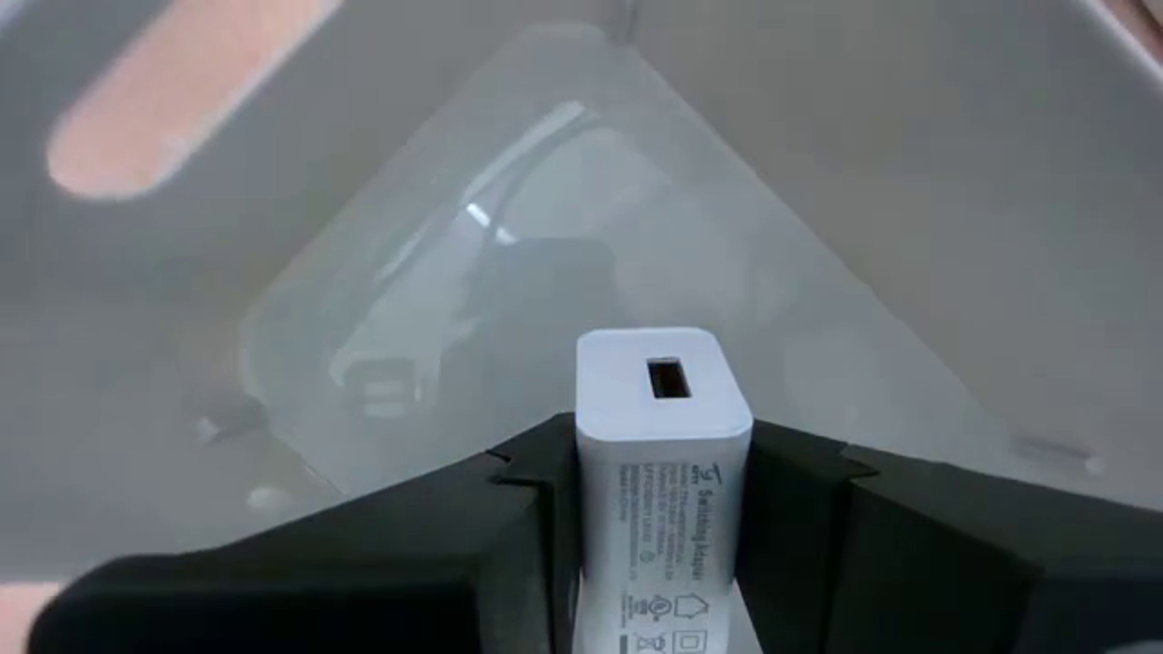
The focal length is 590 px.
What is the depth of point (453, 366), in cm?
14.9
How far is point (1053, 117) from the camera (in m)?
0.155
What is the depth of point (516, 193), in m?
0.150
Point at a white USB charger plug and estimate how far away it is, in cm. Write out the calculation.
Location: (664, 415)
Edge pixels: (584, 491), (742, 491)
Span in pixels = 742 - 584 = 158 px
Real span ≈ 2.3 cm
Distance from the camera = focal length · real span / span in pixels = 590 · 2.3 / 158 = 8.6 cm
